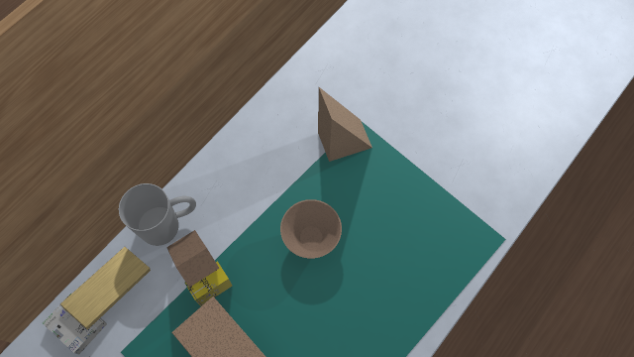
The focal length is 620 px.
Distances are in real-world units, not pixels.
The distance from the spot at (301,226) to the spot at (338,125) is 7.1in.
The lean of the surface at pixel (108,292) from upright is 78 deg.
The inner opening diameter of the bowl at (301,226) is 3.6in.
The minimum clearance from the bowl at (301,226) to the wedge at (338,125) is 3.6in.
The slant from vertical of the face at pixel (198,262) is 50 deg.
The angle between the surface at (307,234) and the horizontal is 1 deg.
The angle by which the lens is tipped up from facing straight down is 22 deg.
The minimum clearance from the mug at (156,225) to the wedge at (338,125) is 9.1in.
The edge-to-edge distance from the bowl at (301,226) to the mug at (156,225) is 5.5in.
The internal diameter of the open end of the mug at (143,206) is 2.8in.
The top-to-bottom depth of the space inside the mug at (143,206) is 3.6in.
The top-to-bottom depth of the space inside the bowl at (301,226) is 1.8in.
